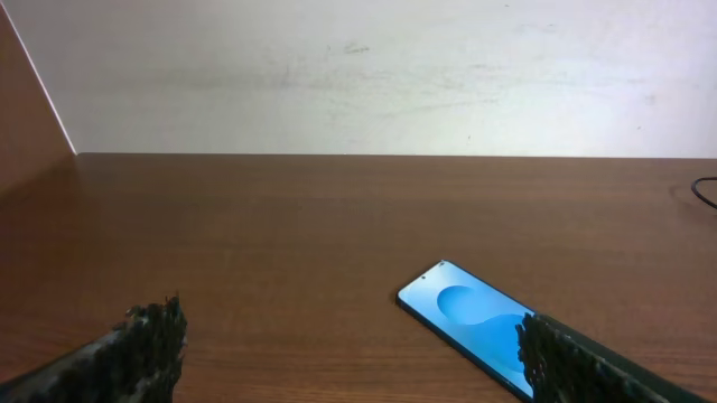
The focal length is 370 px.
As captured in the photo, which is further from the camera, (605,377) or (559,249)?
(559,249)

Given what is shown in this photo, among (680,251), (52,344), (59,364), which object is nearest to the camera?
(59,364)

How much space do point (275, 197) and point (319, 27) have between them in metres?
0.26

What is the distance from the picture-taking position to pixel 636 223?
1.428 ft

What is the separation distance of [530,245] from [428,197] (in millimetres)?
146

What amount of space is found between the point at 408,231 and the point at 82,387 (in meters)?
0.38

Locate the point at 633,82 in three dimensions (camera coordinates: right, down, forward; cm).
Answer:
(41.2, -18.0, 54.1)

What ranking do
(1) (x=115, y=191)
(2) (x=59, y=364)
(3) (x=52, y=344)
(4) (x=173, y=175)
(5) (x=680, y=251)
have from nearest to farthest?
1. (2) (x=59, y=364)
2. (3) (x=52, y=344)
3. (5) (x=680, y=251)
4. (1) (x=115, y=191)
5. (4) (x=173, y=175)

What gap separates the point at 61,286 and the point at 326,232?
10.64 inches

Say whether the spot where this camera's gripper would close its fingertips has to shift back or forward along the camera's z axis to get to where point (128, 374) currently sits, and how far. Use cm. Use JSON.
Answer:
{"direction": "back", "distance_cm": 1.7}

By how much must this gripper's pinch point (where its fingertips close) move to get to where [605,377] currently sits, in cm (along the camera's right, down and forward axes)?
(4.7, -0.1, -2.8)

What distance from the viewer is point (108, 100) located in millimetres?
607

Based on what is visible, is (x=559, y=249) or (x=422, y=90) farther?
(x=422, y=90)

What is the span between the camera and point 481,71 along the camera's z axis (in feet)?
1.79

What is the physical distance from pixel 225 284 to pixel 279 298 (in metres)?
0.06

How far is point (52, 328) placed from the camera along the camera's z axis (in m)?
0.31

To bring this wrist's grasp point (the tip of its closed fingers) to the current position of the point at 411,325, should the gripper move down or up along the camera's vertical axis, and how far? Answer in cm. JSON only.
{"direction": "down", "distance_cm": 7.1}

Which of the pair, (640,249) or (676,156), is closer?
(640,249)

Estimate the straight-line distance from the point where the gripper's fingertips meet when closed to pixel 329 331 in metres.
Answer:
0.22

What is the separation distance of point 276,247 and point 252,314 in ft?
0.31

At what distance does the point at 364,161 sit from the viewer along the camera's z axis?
0.60 meters

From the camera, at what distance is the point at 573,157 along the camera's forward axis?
602 millimetres

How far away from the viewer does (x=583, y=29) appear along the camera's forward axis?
0.51m

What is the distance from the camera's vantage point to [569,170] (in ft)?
1.84

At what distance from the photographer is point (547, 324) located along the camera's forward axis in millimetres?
87

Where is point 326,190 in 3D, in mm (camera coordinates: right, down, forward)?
(-46, -16, 517)

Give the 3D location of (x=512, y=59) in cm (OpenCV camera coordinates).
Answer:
(22.7, -21.1, 53.6)
